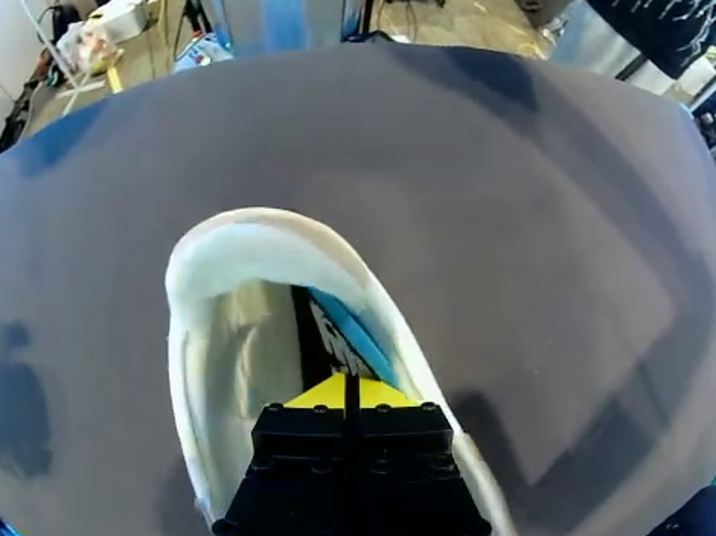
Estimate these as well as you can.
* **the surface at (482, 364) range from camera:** 182 millimeters.
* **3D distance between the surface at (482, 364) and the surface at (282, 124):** 213 millimeters.
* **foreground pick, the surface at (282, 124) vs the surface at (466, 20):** The surface at (282, 124).
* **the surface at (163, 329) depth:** 170 millimeters.
